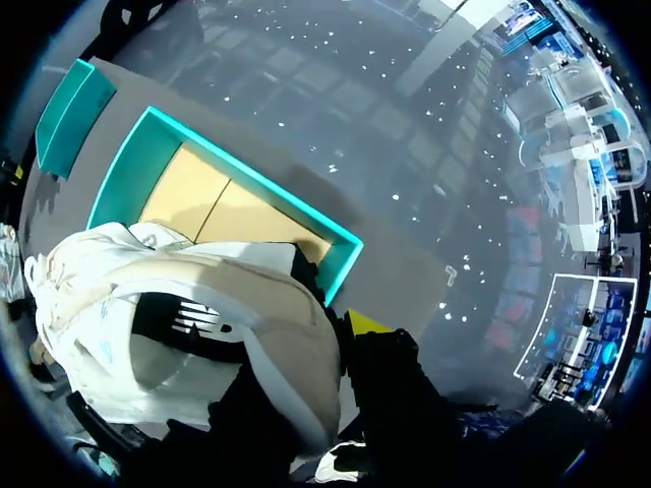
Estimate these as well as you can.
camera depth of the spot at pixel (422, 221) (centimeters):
42.0
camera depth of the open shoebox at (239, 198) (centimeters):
34.5
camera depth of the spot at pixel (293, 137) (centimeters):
37.2
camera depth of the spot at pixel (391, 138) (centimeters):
41.1
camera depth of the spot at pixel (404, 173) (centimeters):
41.4
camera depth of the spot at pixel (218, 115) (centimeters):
34.3
